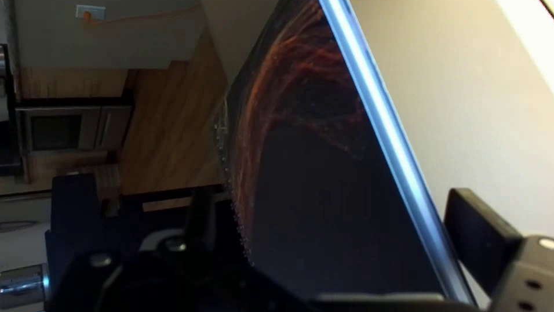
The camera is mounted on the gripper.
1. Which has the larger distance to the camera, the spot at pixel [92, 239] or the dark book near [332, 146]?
spot at pixel [92, 239]
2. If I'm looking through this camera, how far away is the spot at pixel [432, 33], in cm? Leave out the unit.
27
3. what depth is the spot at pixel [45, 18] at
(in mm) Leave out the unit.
1697
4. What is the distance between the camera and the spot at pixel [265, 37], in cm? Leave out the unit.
23
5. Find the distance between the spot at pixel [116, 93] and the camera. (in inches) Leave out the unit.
128
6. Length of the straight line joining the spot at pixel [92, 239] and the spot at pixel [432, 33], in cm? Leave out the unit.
130
